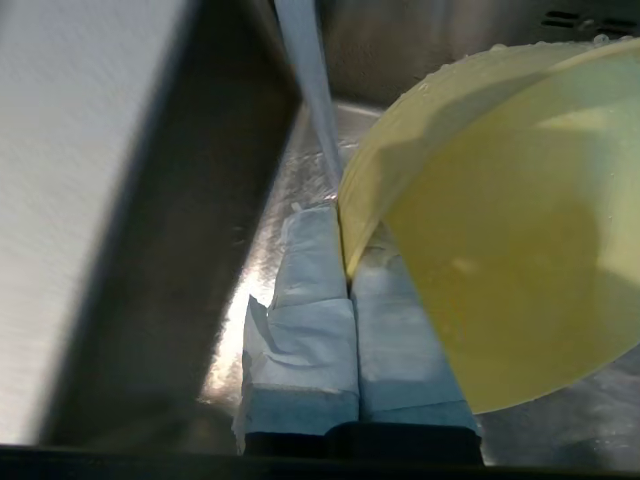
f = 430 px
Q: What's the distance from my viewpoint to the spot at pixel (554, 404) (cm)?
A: It's roughly 42.0 centimetres from the lens.
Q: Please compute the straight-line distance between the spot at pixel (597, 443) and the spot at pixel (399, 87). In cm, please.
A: 38.7 centimetres
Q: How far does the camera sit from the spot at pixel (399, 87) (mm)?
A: 431 millimetres from the camera.
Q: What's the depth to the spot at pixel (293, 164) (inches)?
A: The camera is 19.7 inches from the spot at pixel (293, 164).
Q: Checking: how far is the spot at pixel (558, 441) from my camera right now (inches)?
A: It's about 16.4 inches away.
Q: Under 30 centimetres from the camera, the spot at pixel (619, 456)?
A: No
